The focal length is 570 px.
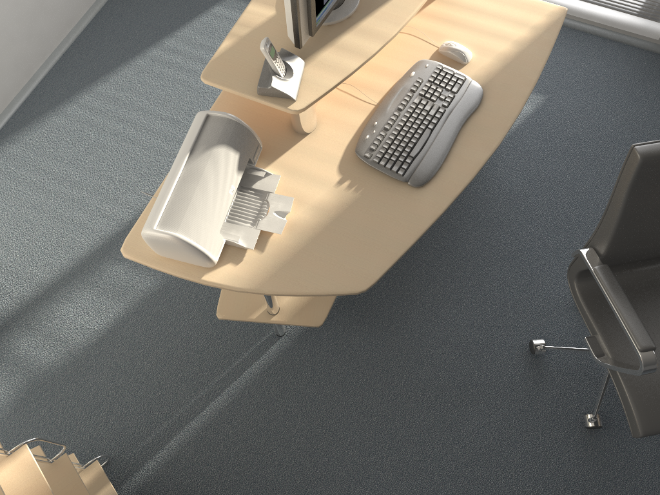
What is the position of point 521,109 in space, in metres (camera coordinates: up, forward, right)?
(0.45, 1.86, 0.62)

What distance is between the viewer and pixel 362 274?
162 cm

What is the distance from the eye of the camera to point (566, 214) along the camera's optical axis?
2.52 m

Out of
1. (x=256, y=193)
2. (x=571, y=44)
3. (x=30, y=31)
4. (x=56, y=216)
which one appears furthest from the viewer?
(x=571, y=44)

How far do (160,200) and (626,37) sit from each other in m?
2.57

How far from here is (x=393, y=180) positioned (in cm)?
175

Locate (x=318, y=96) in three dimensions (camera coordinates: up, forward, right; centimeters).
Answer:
(45, 170, -4)

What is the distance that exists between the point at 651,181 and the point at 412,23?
0.99 m

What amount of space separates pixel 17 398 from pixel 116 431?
0.43m

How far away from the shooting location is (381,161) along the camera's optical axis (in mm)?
1749

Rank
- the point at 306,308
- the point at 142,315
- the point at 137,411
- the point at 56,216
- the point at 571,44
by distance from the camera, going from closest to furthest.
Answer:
the point at 306,308 < the point at 137,411 < the point at 142,315 < the point at 56,216 < the point at 571,44

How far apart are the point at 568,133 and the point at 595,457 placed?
57.1 inches

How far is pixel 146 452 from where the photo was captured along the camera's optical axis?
212cm

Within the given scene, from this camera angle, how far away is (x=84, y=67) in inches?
115

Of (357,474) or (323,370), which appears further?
(323,370)

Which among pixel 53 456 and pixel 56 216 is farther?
pixel 56 216

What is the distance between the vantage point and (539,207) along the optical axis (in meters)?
2.53

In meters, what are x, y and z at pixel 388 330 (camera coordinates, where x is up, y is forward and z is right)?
(-0.33, 2.31, 0.24)

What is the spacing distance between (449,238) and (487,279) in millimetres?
239

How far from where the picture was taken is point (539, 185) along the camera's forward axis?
8.47 ft

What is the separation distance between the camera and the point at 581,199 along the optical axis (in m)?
2.55

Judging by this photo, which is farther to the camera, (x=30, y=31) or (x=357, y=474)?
(x=30, y=31)

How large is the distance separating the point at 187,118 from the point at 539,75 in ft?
5.36
